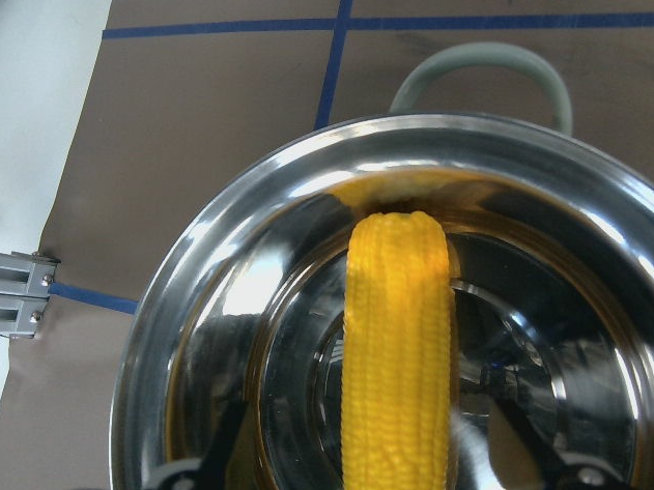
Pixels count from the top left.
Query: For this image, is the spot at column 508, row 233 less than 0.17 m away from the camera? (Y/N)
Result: N.
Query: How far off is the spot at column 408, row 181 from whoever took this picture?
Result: 20.4 cm from the camera.
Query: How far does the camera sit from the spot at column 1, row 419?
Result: The camera is 40.0 cm from the spot at column 1, row 419.
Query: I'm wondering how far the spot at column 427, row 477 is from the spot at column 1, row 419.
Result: I get 37.6 cm.
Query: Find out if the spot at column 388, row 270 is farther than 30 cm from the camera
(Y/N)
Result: N.
